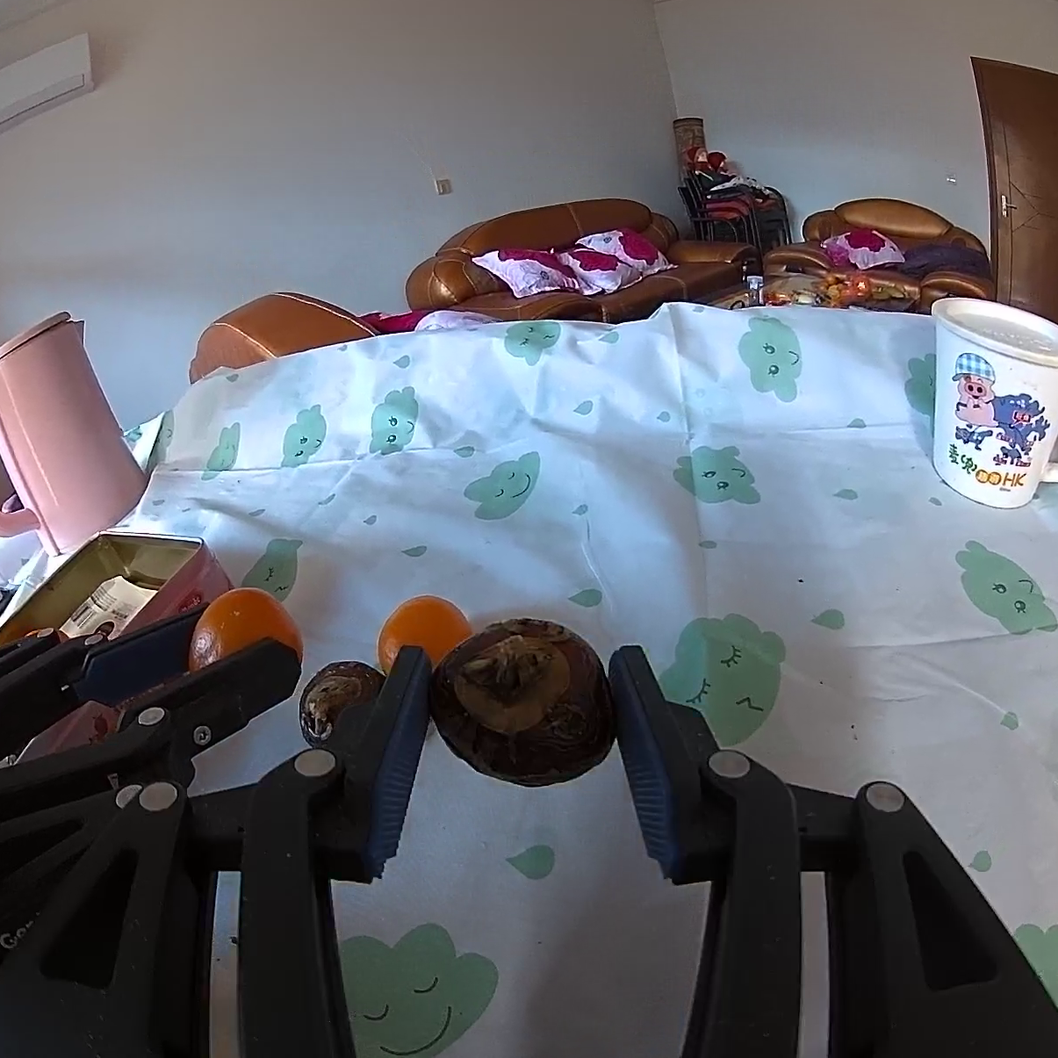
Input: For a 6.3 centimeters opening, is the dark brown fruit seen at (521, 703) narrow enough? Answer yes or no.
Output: Yes.
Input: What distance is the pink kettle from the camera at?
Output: Looks like 38.5 centimeters.
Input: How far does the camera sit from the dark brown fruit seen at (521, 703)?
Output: Around 10.4 centimeters.
